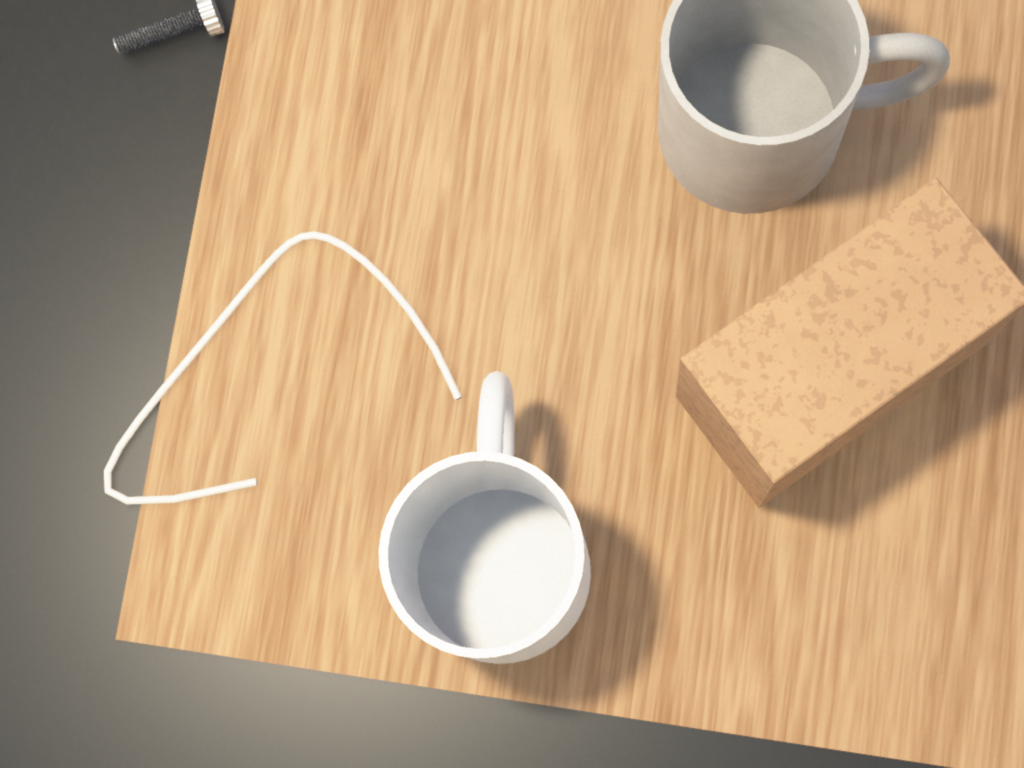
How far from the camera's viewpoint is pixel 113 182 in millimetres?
739

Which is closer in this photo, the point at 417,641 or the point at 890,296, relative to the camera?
the point at 890,296

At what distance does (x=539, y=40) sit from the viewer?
0.74 metres

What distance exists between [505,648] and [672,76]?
0.719 ft

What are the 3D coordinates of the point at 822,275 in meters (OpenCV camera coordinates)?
(0.114, -0.040, 0.626)

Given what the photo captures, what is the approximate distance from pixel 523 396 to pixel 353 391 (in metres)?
0.07

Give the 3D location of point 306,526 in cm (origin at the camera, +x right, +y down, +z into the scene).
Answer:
(-8.5, 5.9, 70.5)

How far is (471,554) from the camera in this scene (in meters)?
0.69

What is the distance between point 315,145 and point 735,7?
0.19 m

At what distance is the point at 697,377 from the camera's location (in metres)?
0.62

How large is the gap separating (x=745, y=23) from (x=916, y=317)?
0.518ft

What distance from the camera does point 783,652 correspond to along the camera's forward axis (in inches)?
26.83

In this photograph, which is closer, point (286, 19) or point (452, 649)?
point (452, 649)

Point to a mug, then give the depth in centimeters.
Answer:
[486,548], 69.4 centimeters

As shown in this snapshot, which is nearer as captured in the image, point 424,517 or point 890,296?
point 890,296

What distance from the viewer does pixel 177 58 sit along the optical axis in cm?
74.8

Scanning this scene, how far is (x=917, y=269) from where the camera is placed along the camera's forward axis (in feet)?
2.05

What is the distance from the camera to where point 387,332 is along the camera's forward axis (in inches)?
28.24
